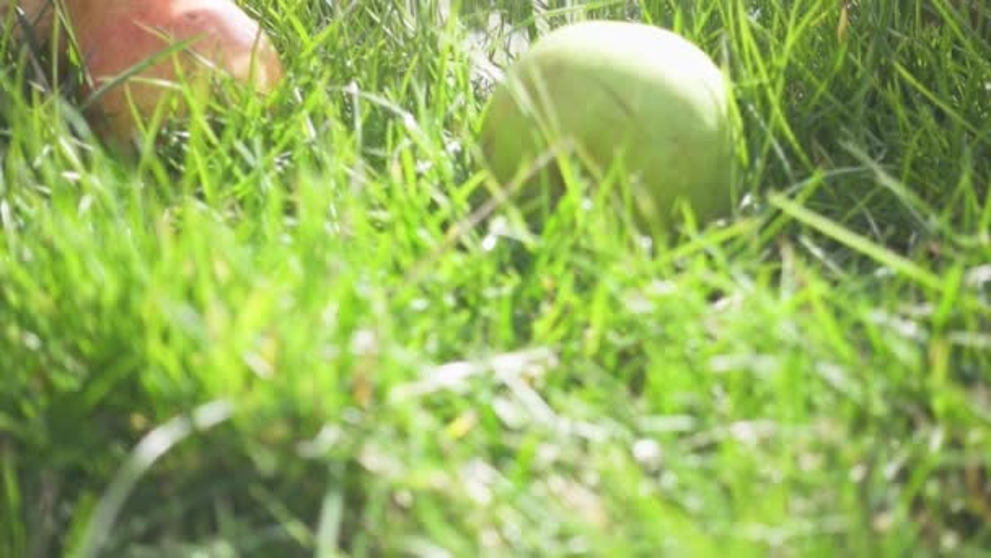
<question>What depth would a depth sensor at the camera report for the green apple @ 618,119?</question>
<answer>617 mm</answer>
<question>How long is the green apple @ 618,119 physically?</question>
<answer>72 mm</answer>
